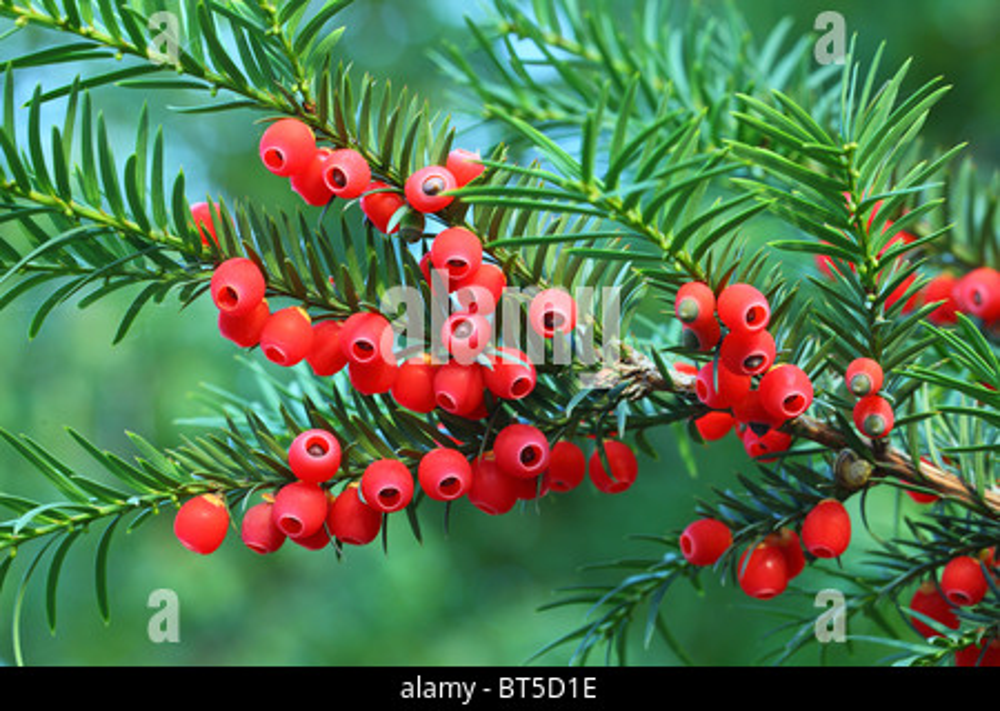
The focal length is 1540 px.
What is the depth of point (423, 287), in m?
0.272
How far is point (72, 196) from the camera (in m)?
0.279
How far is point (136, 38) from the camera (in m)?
0.265
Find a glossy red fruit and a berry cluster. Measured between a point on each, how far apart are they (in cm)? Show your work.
Glossy red fruit: at (203, 523), depth ~ 27.6 cm
Berry cluster: at (396, 489), depth ~ 26.9 cm
Gap across the image ~ 3.6 cm
Depth gap = 27.6 - 26.9 = 0.7 cm
Straight-line distance = sqrt(gap across the image**2 + depth gap**2) = sqrt(3.6**2 + 0.7**2) = 3.7 cm
